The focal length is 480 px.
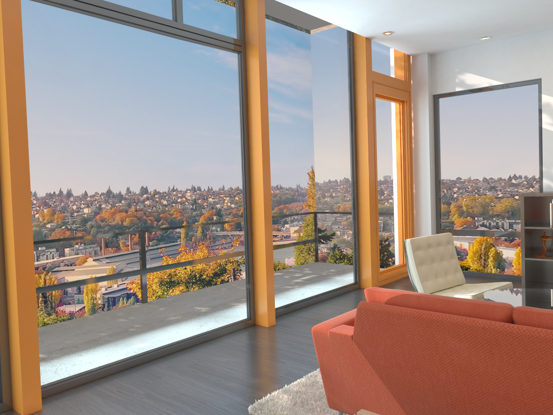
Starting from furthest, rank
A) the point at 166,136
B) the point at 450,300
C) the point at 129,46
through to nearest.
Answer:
the point at 166,136 → the point at 129,46 → the point at 450,300

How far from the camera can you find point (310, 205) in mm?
5401

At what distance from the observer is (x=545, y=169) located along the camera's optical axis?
19.6ft

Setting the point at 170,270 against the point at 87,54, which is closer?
the point at 87,54

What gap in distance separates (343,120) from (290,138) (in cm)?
107

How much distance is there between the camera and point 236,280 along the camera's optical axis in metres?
4.53

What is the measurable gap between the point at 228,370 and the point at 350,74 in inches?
158

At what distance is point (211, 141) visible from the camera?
14.1 ft

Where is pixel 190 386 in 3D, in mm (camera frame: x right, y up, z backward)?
(-588, -1247, -3270)

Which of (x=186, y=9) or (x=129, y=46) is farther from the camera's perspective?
(x=186, y=9)

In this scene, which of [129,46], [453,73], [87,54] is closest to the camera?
[87,54]

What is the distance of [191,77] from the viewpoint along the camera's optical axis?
13.5 feet

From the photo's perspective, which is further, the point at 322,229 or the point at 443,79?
the point at 443,79

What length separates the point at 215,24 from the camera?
4336mm

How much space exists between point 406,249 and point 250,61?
227cm

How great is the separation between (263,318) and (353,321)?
2212mm

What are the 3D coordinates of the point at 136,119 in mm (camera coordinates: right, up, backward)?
(-1088, 653, -3719)

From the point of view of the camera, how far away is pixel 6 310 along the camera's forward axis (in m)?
2.99

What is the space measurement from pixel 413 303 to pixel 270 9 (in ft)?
12.3

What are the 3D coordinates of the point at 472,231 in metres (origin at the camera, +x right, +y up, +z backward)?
(2.72, -0.39, -6.65)

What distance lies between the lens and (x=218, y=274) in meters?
4.36

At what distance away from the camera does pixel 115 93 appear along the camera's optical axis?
3.58 m

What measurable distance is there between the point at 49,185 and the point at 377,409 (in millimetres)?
2472
